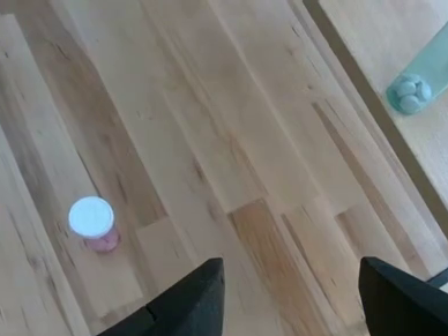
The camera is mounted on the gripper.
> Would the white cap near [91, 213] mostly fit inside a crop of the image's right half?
No.
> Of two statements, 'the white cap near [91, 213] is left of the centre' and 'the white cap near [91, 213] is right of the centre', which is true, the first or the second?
The first.
